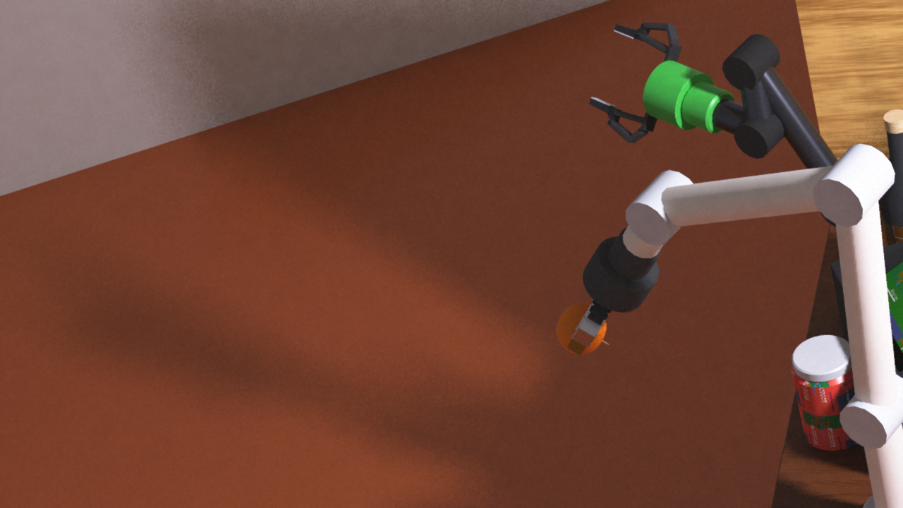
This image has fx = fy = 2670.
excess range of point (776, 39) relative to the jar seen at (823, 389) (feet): 7
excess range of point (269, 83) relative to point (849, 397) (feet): 8
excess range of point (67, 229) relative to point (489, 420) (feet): 3
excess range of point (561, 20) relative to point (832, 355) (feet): 8
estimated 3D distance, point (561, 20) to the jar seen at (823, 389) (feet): 9
